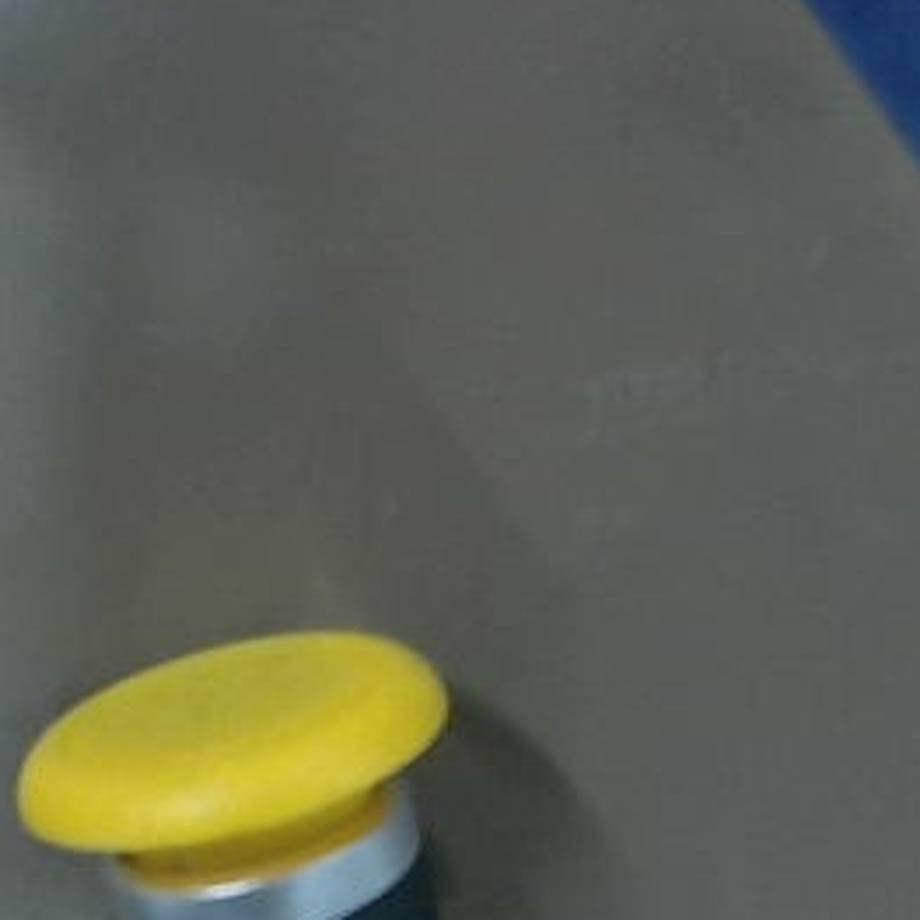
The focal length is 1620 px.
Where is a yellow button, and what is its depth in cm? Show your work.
Location: (274, 736)
Edges: (21, 774), (447, 711)
Apparent size = √((447 − 21)² + (774 − 711)²) = 431 px
Real size ≈ 3.9 cm
Depth = focal length × real size / apparent size = 1620 × 3.9 / 431 = 14.7 cm
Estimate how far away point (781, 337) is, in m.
0.163
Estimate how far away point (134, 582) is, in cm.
16.4
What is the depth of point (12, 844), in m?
0.168
